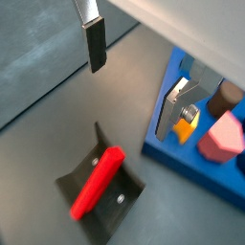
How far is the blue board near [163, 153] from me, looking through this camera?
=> 28.9 cm
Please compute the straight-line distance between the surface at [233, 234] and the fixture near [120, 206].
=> 21.5 cm
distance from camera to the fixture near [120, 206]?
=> 28.2 cm
